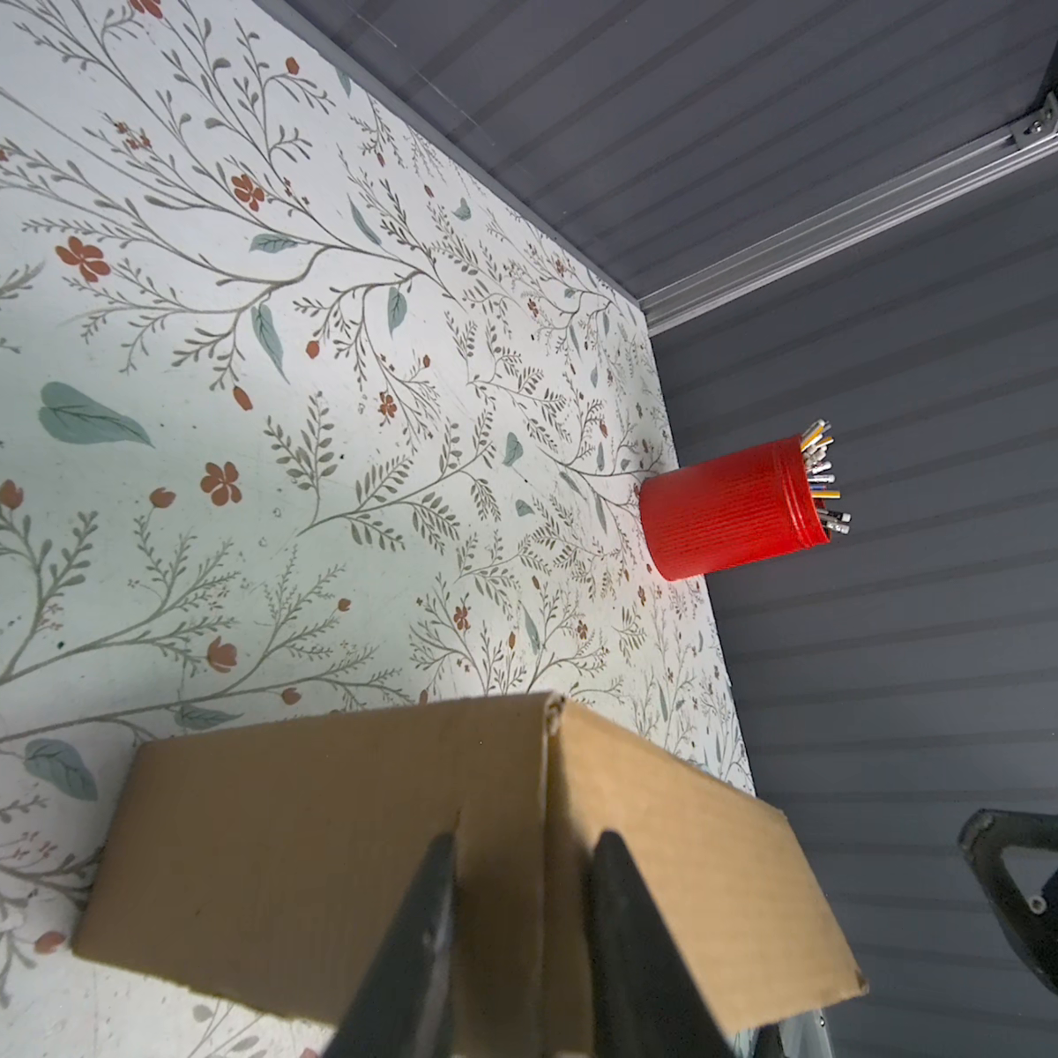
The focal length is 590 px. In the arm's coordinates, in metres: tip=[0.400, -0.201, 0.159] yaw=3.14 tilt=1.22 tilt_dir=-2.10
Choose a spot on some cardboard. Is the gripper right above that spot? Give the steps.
Cardboard: pixel (272, 828)
Spot straight below the gripper: (503, 874)
Gap right in the image ~ -0.001 m
Gap up in the image ~ 0.009 m
Image right, in the arm's axes = (cos(yaw), sin(yaw)) = (cos(3.14), sin(3.14)) = (-1.000, 0.002)
Image up, in the arm's axes = (-sin(yaw), cos(yaw)) = (-0.002, -1.000)
Move = gap right * image right + gap up * image up = -0.001 * (-1.000, 0.002) + 0.009 * (-0.002, -1.000) = (0.001, -0.009) m
Target = tip + move = (0.400, -0.201) + (0.001, -0.009) = (0.401, -0.210) m
Distance to move = sqrt(0.001**2 + (-0.009)**2) = 0.009 m
Lined up (within 0.02 m)? 0.009 < 0.02, so yes
